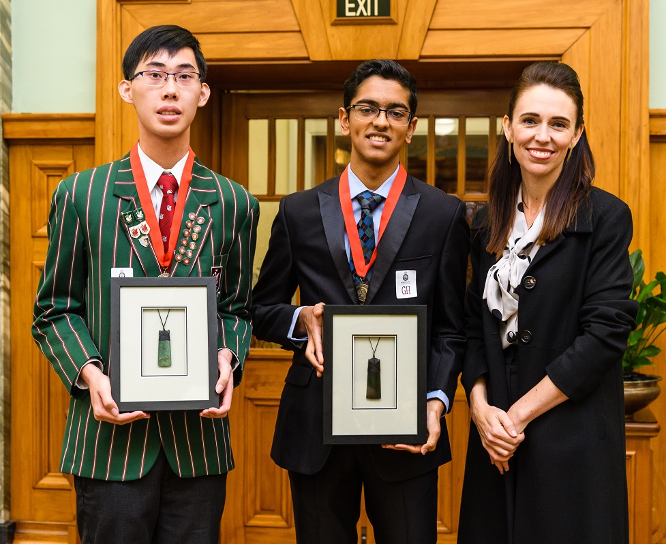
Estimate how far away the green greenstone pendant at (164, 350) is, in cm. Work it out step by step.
Edge pixels: (164, 329), (164, 367)
Physical size ≈ 9.4 cm
Size in pixels = 367 − 329 = 38 px
Focal length ≈ 710 px
Depth = focal length × physical size ÷ size in pixels = 710 × 9.4 ÷ 38 = 175.6 cm
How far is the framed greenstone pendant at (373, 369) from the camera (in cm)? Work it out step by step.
Edge pixels: (370, 338), (370, 400)
Physical size ≈ 16.1 cm
Size in pixels = 400 − 338 = 62 px
Depth = focal length × physical size ÷ size in pixels = 710 × 16.1 ÷ 62 = 184.4 cm
